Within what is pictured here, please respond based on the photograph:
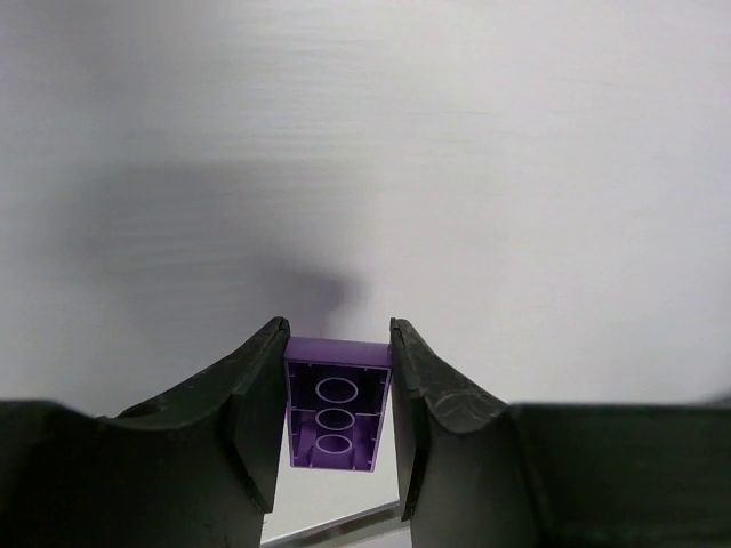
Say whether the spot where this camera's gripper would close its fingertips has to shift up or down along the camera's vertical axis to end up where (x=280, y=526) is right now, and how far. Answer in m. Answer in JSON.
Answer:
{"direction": "down", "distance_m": 0.132}

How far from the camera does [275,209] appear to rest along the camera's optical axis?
0.465ft

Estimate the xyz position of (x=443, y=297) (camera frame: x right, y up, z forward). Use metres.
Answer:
(0.038, -0.008, 0.198)

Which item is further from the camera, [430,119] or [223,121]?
[430,119]

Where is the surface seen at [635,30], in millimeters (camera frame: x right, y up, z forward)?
(96, 85, 152)

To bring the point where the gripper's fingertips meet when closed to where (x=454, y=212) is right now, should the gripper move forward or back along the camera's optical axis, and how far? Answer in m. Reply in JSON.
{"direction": "forward", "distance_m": 0.021}

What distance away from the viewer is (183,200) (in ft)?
0.42

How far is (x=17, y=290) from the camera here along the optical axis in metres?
0.13

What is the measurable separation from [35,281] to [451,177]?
0.443 feet

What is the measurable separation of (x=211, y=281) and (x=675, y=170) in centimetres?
21.1

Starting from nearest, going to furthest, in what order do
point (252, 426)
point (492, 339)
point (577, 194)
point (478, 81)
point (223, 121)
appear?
point (252, 426), point (223, 121), point (478, 81), point (577, 194), point (492, 339)

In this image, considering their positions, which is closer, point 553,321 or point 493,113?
point 493,113

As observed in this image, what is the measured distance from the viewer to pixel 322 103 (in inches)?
5.01

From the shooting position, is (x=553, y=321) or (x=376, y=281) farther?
(x=553, y=321)

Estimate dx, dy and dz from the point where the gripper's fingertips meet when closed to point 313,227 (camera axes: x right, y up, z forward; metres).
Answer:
(-0.009, 0.034, 0.001)

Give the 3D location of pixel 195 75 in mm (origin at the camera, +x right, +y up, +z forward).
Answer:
(-40, 51, 111)

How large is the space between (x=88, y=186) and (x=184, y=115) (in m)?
0.03

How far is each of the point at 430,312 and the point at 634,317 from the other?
161mm

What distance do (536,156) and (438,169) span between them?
1.68 inches

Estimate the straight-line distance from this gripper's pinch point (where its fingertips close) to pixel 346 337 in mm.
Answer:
40

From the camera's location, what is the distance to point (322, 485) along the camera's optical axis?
0.26m

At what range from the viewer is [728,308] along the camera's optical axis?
32.5cm

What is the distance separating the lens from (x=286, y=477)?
23.6cm

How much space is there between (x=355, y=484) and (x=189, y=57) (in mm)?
244

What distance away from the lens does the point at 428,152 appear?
5.92 inches

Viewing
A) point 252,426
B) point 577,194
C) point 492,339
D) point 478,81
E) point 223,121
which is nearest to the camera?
point 252,426

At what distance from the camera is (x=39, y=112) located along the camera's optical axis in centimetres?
10.4
